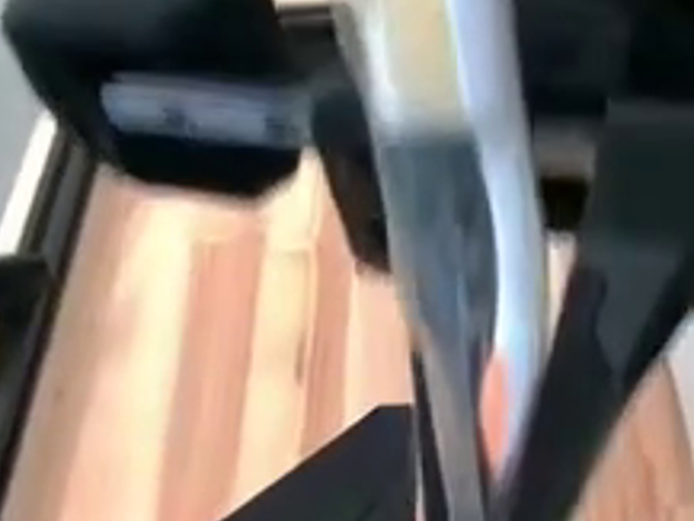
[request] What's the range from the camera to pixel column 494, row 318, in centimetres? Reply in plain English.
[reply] The distance from the camera to pixel column 494, row 318 is 14 cm.
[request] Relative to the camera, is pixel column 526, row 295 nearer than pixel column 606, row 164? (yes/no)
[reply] Yes
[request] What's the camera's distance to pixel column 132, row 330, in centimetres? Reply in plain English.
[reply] Seen from the camera, pixel column 132, row 330 lies at a depth of 51 cm.
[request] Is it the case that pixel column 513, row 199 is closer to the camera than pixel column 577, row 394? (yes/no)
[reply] Yes
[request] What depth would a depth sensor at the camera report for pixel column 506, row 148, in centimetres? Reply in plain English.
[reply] The distance from the camera to pixel column 506, row 148 is 12 cm.
